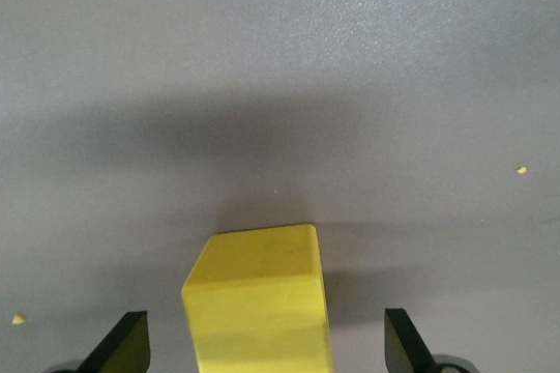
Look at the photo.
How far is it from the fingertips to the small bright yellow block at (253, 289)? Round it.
3 centimetres, roughly.
